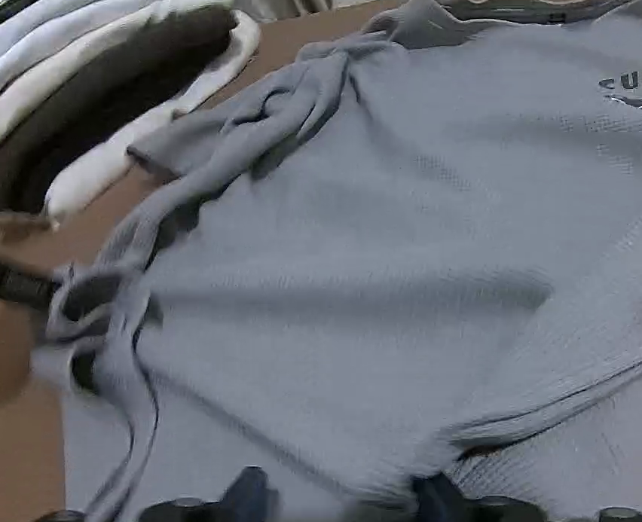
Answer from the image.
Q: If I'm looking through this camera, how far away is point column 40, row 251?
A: Point column 40, row 251 appears at a camera distance of 0.538 metres.
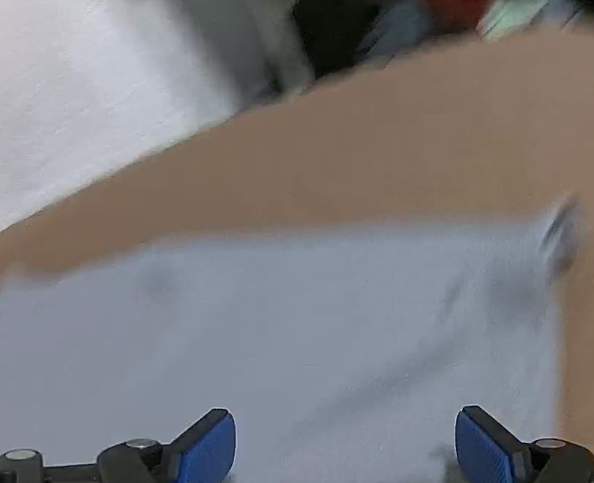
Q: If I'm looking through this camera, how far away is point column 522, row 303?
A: Point column 522, row 303 appears at a camera distance of 0.193 metres.
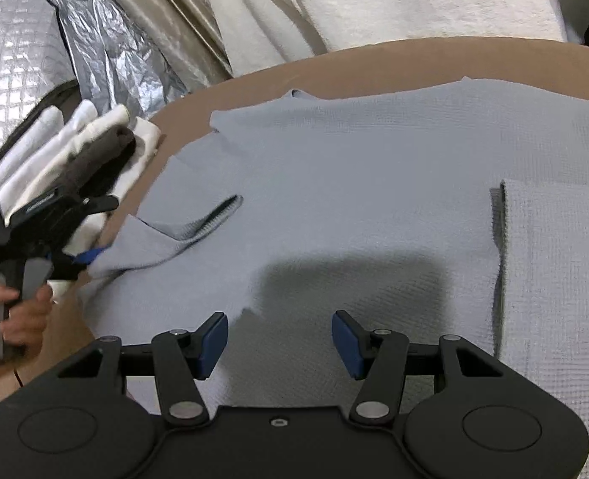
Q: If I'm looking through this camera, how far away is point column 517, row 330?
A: Point column 517, row 330 appears at a camera distance of 0.119 metres.
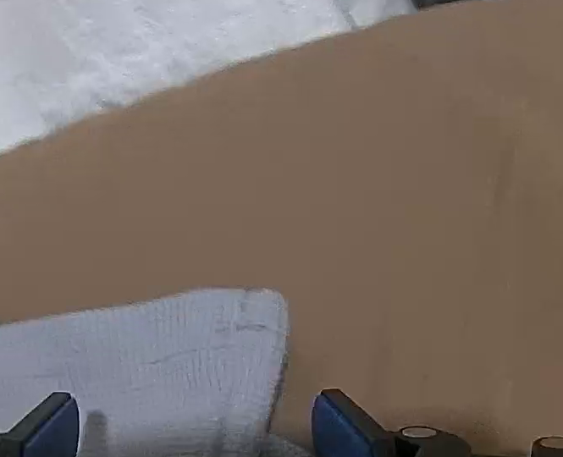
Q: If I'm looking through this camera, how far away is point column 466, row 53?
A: Point column 466, row 53 appears at a camera distance of 0.291 metres.
